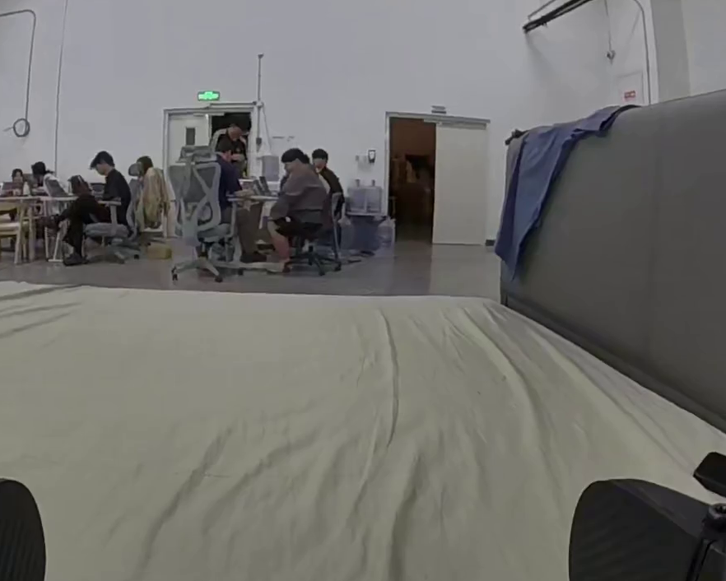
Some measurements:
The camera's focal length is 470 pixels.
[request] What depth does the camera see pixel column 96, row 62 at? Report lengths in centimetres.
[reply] 609.1 centimetres
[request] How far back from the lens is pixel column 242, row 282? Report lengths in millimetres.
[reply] 3955 millimetres
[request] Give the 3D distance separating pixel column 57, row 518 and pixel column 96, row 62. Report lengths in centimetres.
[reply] 797.7 centimetres
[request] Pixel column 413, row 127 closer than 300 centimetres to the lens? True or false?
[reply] false
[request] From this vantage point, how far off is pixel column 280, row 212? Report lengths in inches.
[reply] 169.8 inches
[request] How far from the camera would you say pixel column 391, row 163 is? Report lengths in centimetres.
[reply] 724.4 centimetres
